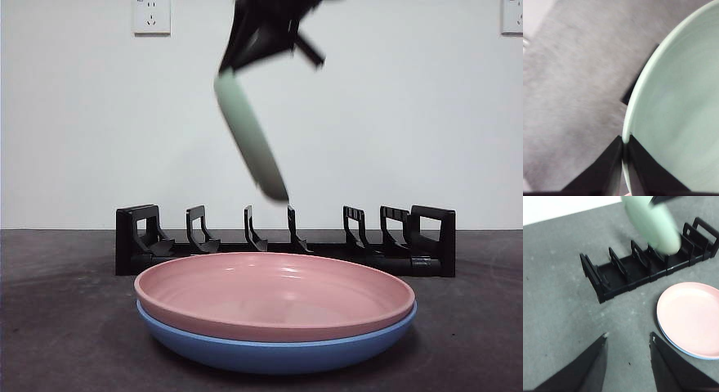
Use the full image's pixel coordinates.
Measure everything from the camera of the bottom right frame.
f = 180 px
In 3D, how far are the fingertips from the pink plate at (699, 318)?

38.1cm.

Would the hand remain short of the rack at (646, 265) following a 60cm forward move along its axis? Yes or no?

No.

